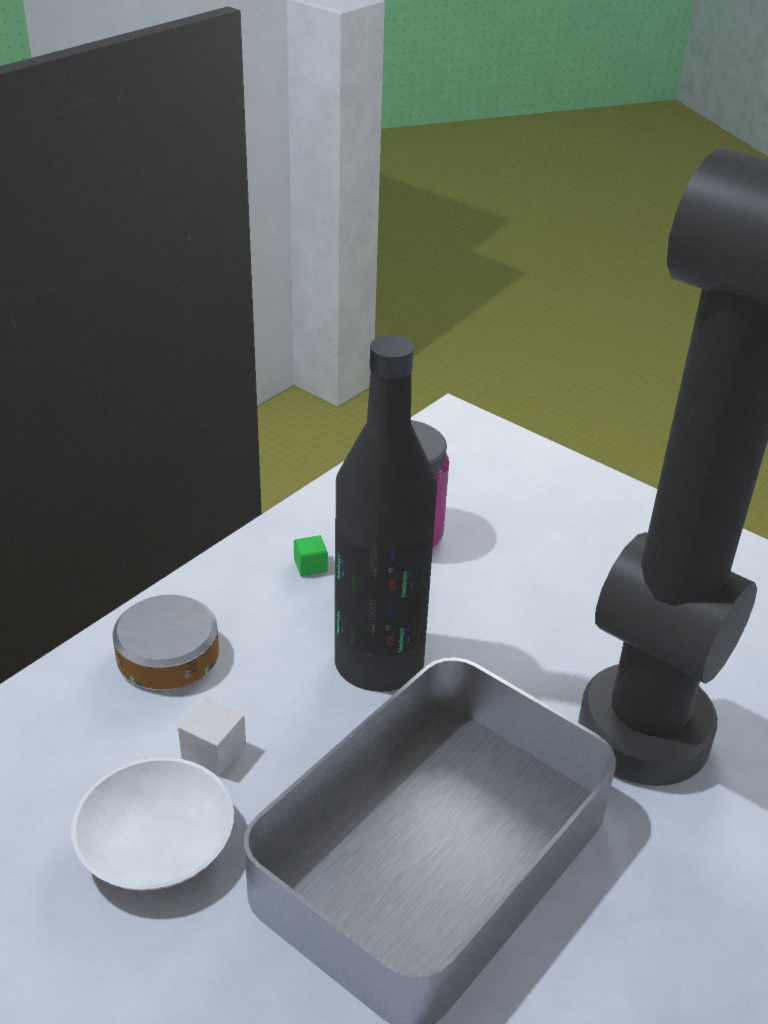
Pick the nearer of the cube at column 310, row 555 and the bowl at column 152, row 823.
Answer:
bowl
distance camera the bin at column 427, row 837
[centimeters]
Answer:
84.2
Distance of point column 674, row 187 relative to the cube at column 310, row 555 (centimeters)?
Answer:
319.9
How far is the can at column 166, row 642 from where the picture was taken (centimeters)?
Answer:
94.5
Does point column 674, row 187 lie beyond 840 cm of the camera? (yes/no)
Answer:
no
Compare point column 252, row 371 with point column 672, row 35: which one is closer to the camera?
Answer:
point column 252, row 371
From this vantage point, how far off is point column 497, row 784 (centimeters)?
Answer:
88.2
How much distance separates the camera from point column 518, row 88 (centimeters)?
Answer:
430.9
